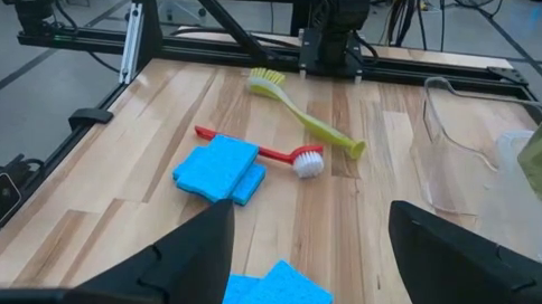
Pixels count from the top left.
Taking the spot at (171, 123) as the closer one, how much farther is the spot at (101, 41)? Answer in cm. Answer in JSON.
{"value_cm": 17.5}

400 cm: is the spot at (12, 75) farther than that from the camera? Answer in JSON.
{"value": false}

how far away is the spot at (251, 107) from the camera in this shot
Answer in cm. Answer in JSON.
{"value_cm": 62.0}

What depth does the camera see the spot at (496, 121) at? Answer in cm. Answer in JSON.
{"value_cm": 62.9}

